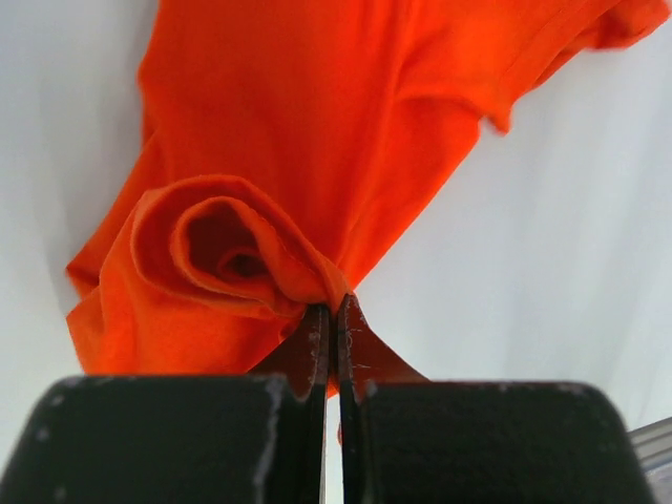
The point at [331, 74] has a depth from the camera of 19 cm.
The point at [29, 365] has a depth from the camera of 21 cm.
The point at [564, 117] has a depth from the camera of 27 cm.
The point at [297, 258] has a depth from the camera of 13 cm.
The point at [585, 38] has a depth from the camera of 24 cm.
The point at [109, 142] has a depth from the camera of 19 cm.
